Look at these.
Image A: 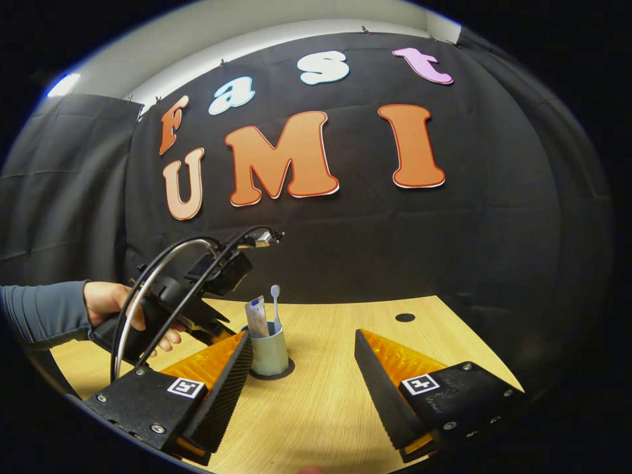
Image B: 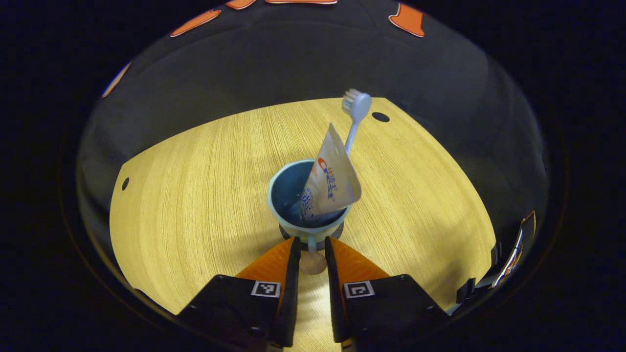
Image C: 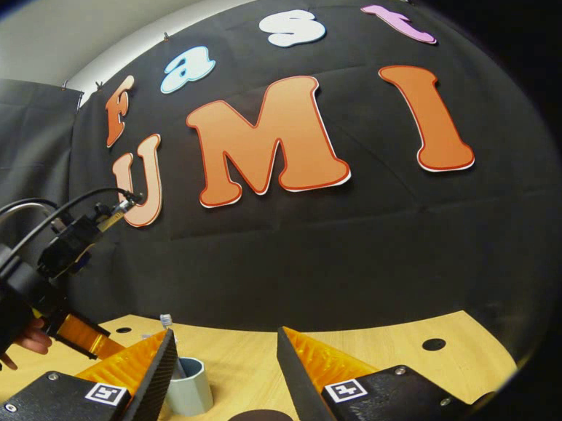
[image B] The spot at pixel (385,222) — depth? 23.9 cm
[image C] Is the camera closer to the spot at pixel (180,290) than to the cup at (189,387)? no
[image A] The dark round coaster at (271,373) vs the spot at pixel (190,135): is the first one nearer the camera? yes
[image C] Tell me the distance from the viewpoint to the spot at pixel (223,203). 52.9 cm
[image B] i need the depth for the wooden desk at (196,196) 24.6 cm
